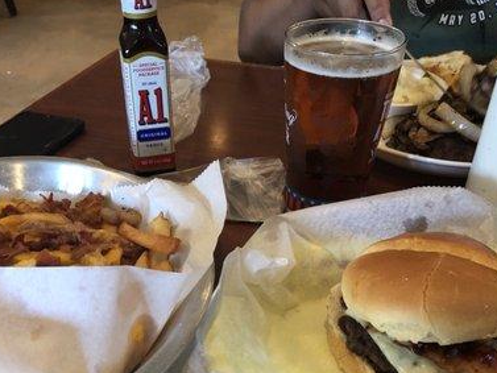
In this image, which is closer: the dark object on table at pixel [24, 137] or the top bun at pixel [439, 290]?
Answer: The top bun.
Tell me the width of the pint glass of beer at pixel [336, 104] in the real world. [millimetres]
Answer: About 72 mm.
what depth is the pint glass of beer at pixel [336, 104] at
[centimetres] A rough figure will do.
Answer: About 64 cm.
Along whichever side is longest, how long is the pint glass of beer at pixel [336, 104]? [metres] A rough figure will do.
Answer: About 0.13 m.
